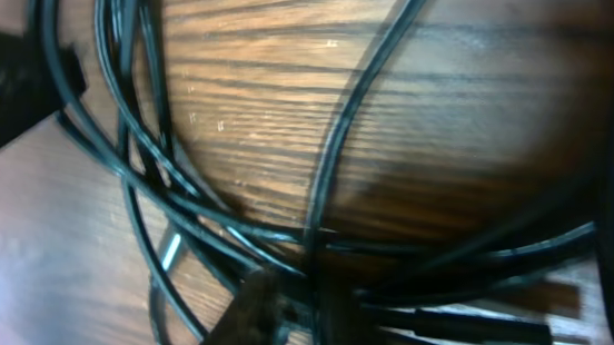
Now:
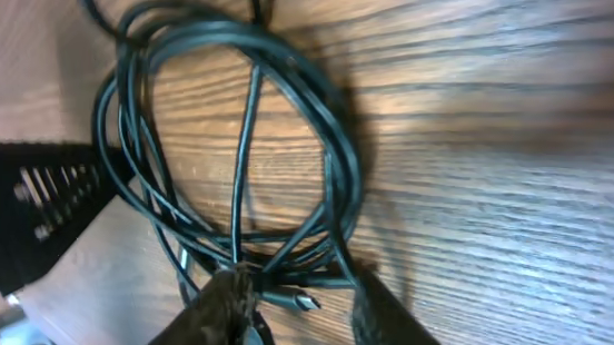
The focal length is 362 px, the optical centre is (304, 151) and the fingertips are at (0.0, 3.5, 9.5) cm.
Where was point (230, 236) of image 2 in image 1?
[275, 231]
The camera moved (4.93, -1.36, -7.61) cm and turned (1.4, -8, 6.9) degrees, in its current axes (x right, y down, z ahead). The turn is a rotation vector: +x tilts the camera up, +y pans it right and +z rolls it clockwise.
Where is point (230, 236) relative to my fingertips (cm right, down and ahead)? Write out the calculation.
Match in image 1: (275, 231)
Lens distortion: small
Without the rotation = (275, 231) rotated by (-1.4, 8, -6.9) degrees = (336, 240)
Parallax in x = 336 - 230 = 106 px
Pixels from centre = 336 - 304 = 32 px
Depth = (focal length * move right - pixels from centre * move ahead) / parallax = (362 * 4.93 - 32 * (-7.61)) / 106 = (1784.66 - (-243.52)) / 106 = 2028.18 / 106 = 19.1 cm
Right of the camera = (x - centre x) * depth / focal length = (230 - 304) * 19.1 / 362 = -3.9 cm
Down from the camera = (y - centre y) * depth / focal length = (236 - 151) * 19.1 / 362 = 4.5 cm
From the fingertips = (right, down, depth) - fingertips = (-3.9, 4.5, 19.1) - (0.0, 3.5, 9.5) = (-3.9, 1.0, 9.6) cm
Between the fingers? no
